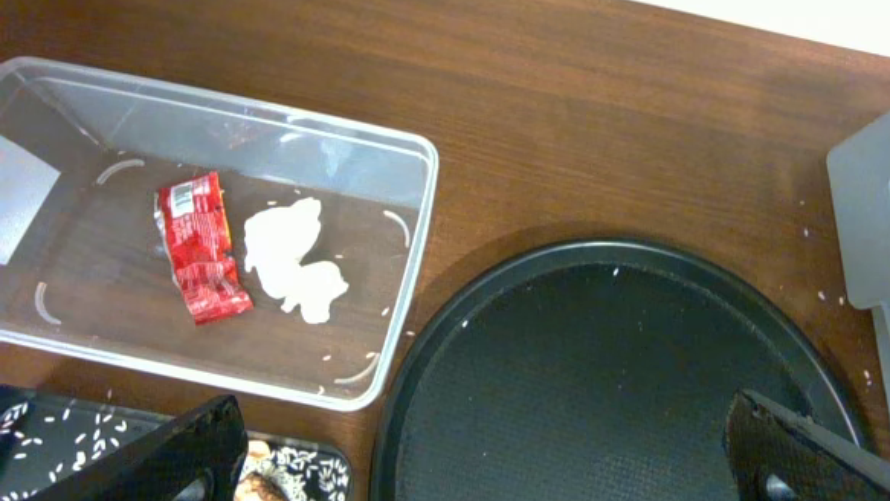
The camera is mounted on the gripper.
How far is the red wrapper at <191, 219> from the end of the gripper fingers? Answer: 0.383 m
